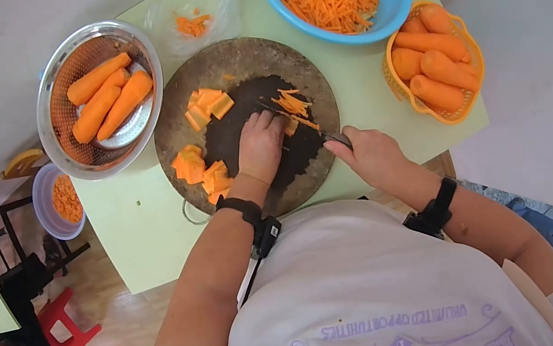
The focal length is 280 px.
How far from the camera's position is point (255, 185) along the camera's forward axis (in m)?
0.426

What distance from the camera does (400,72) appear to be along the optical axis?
0.445 metres

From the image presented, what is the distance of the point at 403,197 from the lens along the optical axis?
1.148 ft

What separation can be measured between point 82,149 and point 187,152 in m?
0.250

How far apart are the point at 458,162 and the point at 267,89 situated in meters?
1.129

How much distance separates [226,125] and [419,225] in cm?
36.1

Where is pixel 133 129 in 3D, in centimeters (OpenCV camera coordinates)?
(-29.3, -8.9, 51.7)

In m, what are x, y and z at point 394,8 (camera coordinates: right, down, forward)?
(0.232, -0.321, 0.443)

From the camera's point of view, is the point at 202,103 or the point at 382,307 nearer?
the point at 382,307

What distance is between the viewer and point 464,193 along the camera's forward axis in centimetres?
29.9

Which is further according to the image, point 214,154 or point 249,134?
point 214,154

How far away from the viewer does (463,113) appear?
468mm

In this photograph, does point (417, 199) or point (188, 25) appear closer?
point (417, 199)

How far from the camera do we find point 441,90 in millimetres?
430

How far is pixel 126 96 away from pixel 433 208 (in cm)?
54.8

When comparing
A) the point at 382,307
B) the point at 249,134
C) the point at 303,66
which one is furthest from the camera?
the point at 303,66

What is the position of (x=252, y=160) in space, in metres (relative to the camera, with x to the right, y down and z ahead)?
(-0.038, -0.020, 0.442)

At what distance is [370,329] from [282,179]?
0.361 meters

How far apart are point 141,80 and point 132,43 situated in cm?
7.7

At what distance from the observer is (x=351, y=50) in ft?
1.803

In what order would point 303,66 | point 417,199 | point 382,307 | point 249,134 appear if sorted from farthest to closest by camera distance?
1. point 303,66
2. point 249,134
3. point 417,199
4. point 382,307

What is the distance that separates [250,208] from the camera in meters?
0.403

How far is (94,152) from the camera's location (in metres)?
0.494
